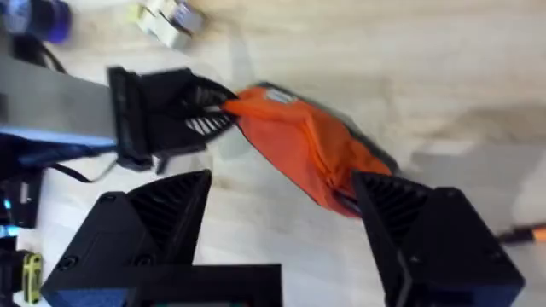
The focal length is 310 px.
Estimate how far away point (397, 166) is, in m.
0.345
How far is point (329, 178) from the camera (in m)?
0.284
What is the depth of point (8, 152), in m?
0.274
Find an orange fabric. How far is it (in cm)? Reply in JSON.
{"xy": [299, 136], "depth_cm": 31.6}
